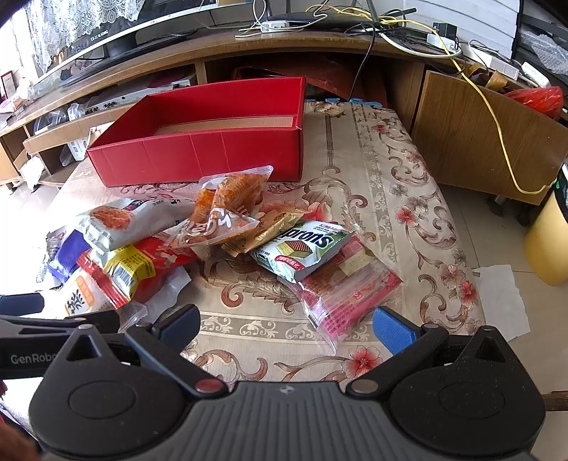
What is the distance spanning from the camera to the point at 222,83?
0.355 m

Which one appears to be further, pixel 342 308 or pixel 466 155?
pixel 466 155

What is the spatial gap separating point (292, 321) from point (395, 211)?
155 mm

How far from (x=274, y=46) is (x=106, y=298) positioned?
41.9 cm

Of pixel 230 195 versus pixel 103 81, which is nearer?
pixel 230 195

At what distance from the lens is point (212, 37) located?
0.432 meters

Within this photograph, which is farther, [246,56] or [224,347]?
[246,56]

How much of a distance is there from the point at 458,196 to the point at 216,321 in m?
0.735

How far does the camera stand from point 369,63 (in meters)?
0.519

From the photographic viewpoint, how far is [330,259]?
0.200 meters

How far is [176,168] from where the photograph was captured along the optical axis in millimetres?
282

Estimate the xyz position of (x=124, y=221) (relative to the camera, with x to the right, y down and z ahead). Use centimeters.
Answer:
(-13.1, -2.0, 18.5)

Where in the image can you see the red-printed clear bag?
[348, 284]

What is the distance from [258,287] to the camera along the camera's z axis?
21.6 cm

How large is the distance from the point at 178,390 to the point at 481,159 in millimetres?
591

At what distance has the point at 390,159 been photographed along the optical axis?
12.22 inches

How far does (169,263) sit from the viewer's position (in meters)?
0.200

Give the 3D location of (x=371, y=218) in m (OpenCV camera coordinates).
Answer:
(0.085, -0.027, 0.254)

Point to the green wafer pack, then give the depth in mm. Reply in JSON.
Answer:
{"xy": [302, 248], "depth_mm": 186}

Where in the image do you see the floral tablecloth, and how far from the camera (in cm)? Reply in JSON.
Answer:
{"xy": [355, 170], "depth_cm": 29.9}
